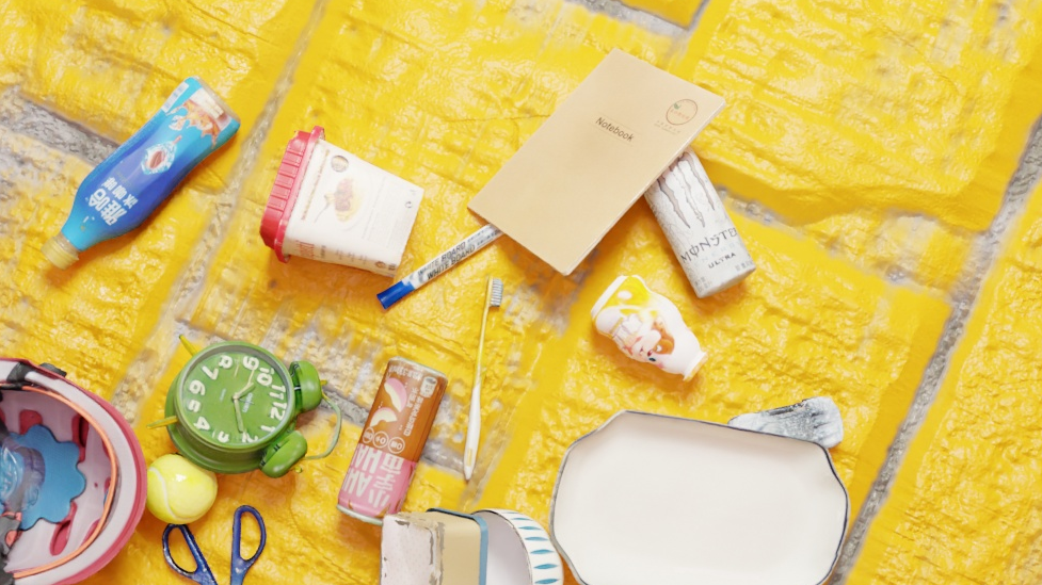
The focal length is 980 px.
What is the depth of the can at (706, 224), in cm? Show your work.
Edges: (667, 169), (729, 287)
Physical span across the view ≈ 12.1 cm
Span in pixels = sqrt((729 - 667)^2 + (287 - 169)^2) = 133 px
Depth = focal length * physical span / span in pixels = 980 * 12.1 / 133 = 89.2 cm
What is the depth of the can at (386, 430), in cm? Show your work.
Edges: (420, 364), (361, 520)
Physical span across the view ≈ 15.1 cm
Span in pixels = sqrt((420 - 361)^2 + (520 - 364)^2) = 167 px
Depth = focal length * physical span / span in pixels = 980 * 15.1 / 167 = 88.6 cm
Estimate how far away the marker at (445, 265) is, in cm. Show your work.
Edges: (380, 303), (497, 228)
Physical span across the view ≈ 13.0 cm
Span in pixels = sqrt((497 - 380)^2 + (303 - 228)^2) = 139 px
Depth = focal length * physical span / span in pixels = 980 * 13.0 / 139 = 91.7 cm
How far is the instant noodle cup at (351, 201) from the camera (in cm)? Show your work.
Edges: (272, 187), (409, 235)
Physical span across the view ≈ 13.2 cm
Span in pixels = sqrt((409 - 272)^2 + (235 - 187)^2) = 145 px
Depth = focal length * physical span / span in pixels = 980 * 13.2 / 145 = 89.2 cm
